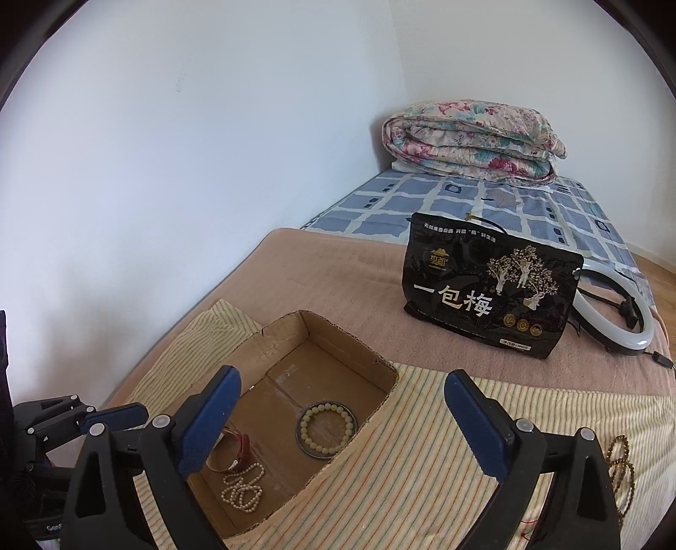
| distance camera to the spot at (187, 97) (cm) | 33 |
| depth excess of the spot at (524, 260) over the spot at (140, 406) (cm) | 11 |
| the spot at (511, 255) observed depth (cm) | 25 |
